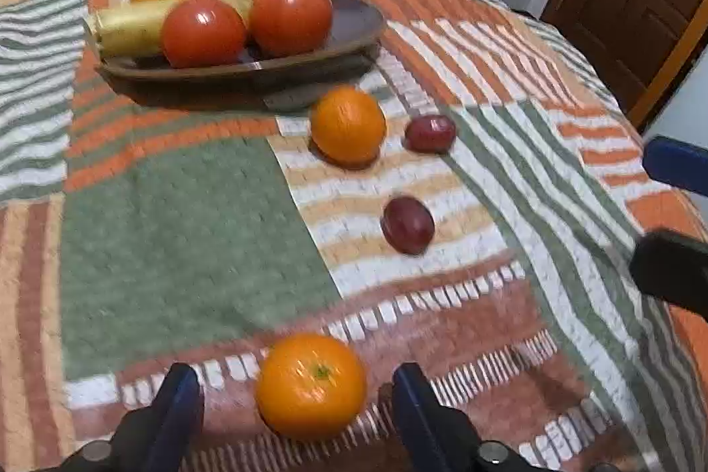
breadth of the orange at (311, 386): 3.5 cm
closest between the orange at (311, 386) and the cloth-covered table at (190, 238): The orange
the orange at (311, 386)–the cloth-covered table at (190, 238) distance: 8.6 cm
